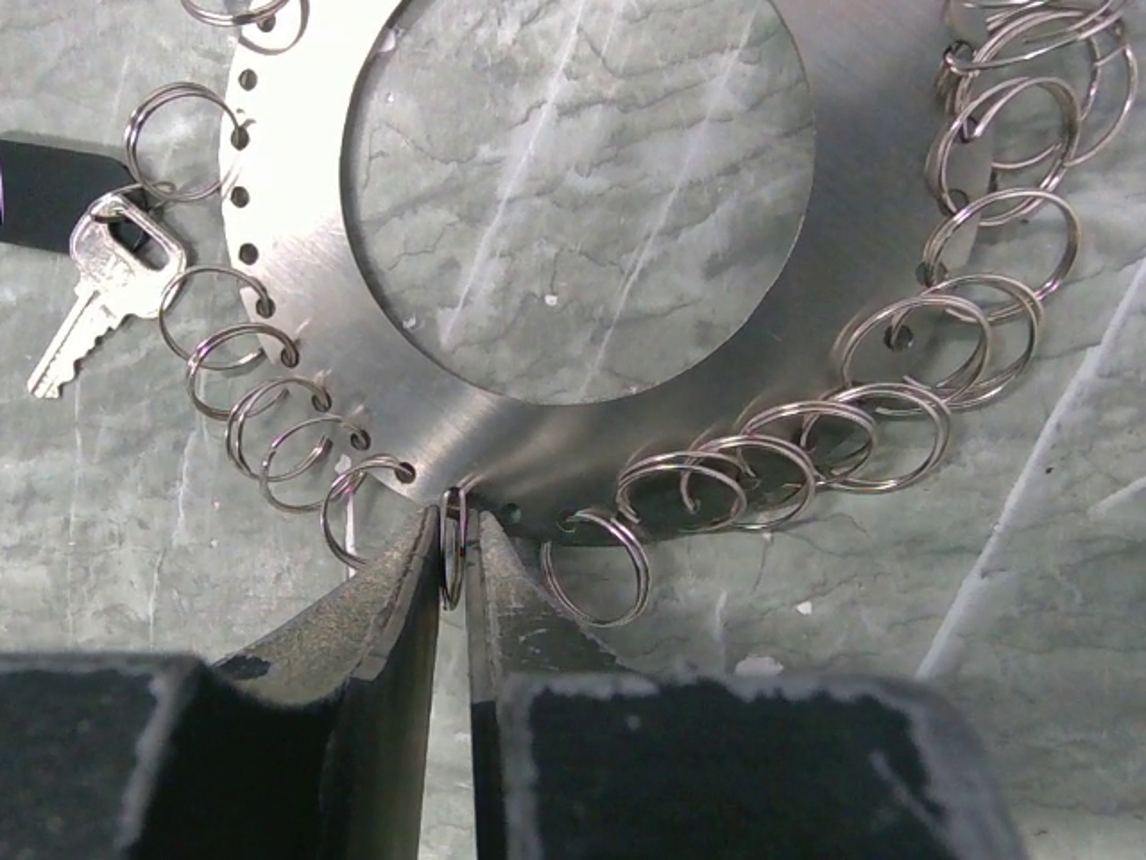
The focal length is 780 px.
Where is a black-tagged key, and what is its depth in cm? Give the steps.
Location: (25, 187)
Endpoints: (30, 246), (47, 145)
Apparent size = sqrt((47 - 30)^2 + (246 - 145)^2) = 102 px
True size: about 2.2 cm
Distance from the camera = focal length * true size / apparent size = 780 * 2.2 / 102 = 16.8 cm
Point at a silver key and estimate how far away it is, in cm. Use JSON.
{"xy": [120, 287], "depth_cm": 16.8}
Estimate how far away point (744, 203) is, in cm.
13.8
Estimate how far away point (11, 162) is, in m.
0.167
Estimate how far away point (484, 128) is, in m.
0.147
